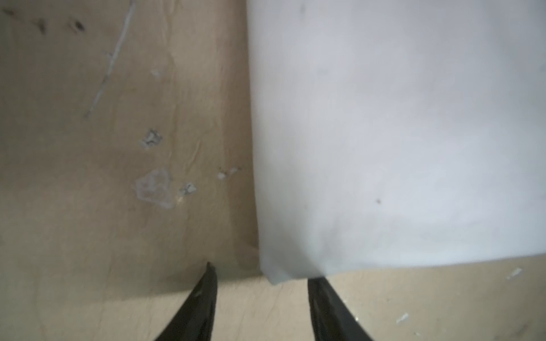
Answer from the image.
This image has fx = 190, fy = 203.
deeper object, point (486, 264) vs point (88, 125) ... point (486, 264)
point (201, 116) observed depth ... 2.9 in
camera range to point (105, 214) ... 3.2 in
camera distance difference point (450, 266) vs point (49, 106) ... 2.0 in
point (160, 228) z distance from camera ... 3.3 in
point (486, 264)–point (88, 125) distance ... 8.8 in
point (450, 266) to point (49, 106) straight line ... 8.3 in
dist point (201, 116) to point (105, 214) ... 2.2 in
